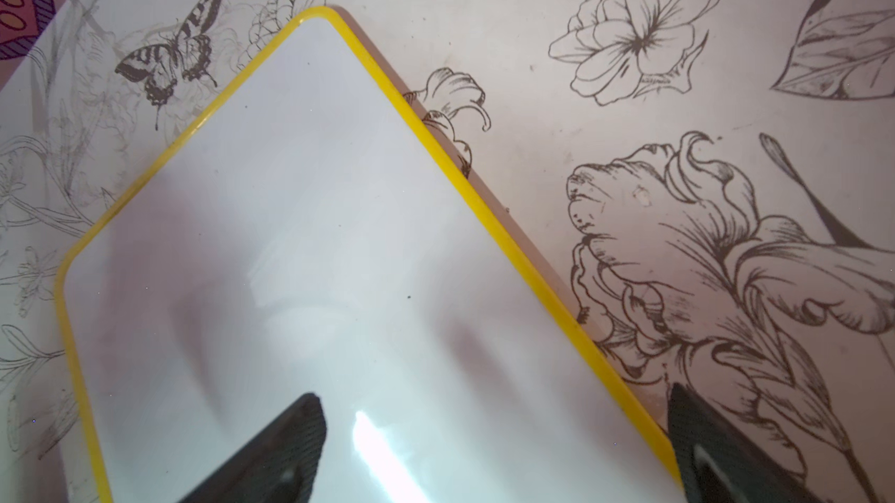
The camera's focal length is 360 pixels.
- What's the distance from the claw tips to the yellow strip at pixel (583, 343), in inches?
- About 1.6 inches straight-line.
